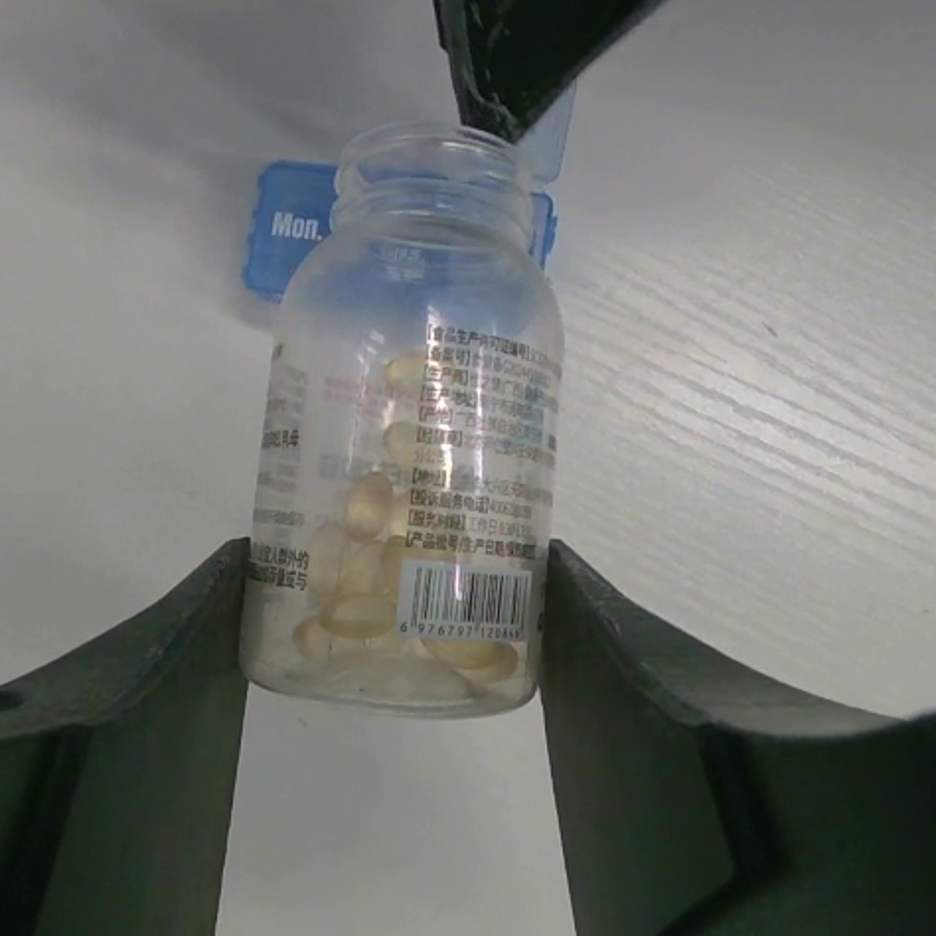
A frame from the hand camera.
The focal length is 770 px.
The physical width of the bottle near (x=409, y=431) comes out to 5 centimeters.
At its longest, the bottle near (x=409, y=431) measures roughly 9 centimeters.
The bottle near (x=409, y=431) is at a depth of 12 centimeters.
